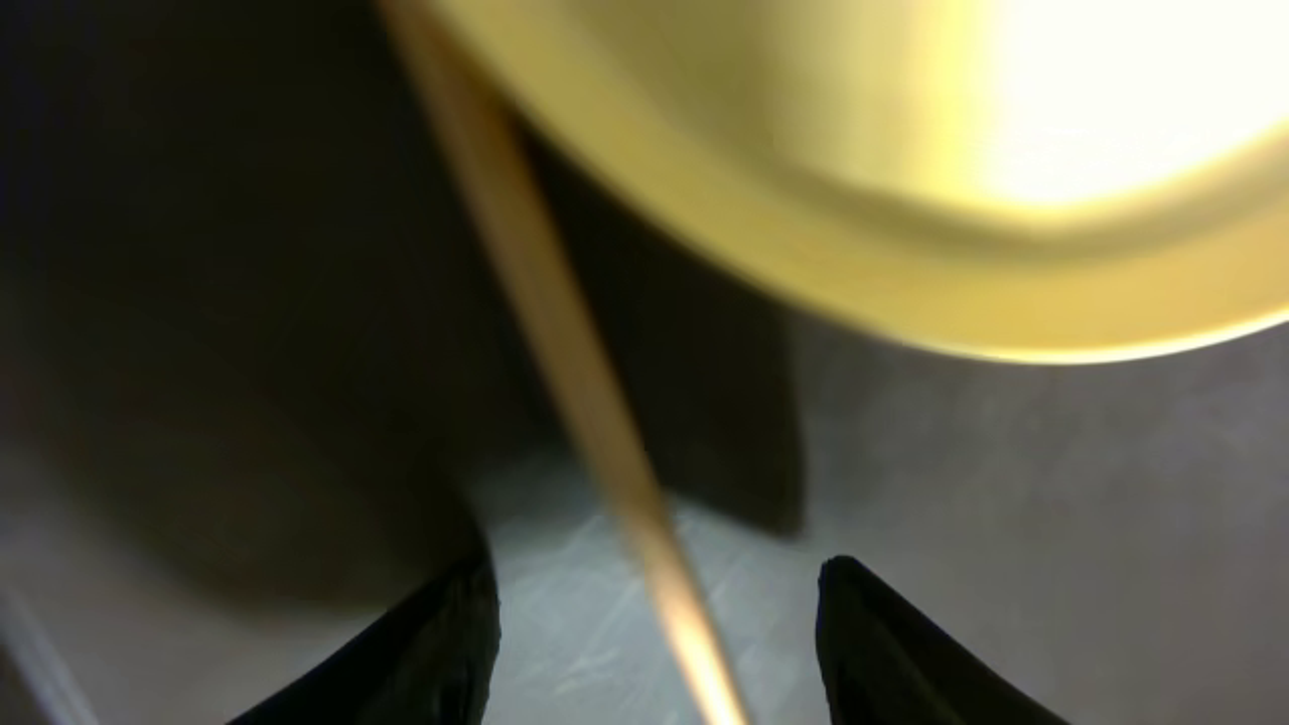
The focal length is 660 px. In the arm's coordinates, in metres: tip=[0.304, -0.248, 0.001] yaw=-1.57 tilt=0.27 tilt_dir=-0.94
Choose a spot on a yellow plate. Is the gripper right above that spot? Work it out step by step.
Yellow plate: pixel (1175, 284)
Spot straight below the gripper: (631, 558)
Offset right in the picture ~ 0.073 m
Offset up in the picture ~ 0.045 m
Picture right, in the arm's axes = (cos(yaw), sin(yaw)) = (cos(-1.57), sin(-1.57)) = (0.001, -1.000)
Picture up, in the arm's axes = (-sin(yaw), cos(yaw)) = (1.000, 0.001)
Move = offset right * picture right + offset up * picture up = 0.073 * (0.001, -1.000) + 0.045 * (1.000, 0.001) = (0.045, -0.073) m
Target = tip + move = (0.304, -0.248) + (0.045, -0.073) = (0.349, -0.321) m
Distance to move = sqrt(0.045**2 + (-0.073)**2) = 0.086 m
Lined up (within 0.02 m)? 0.086 >= 0.02, so no
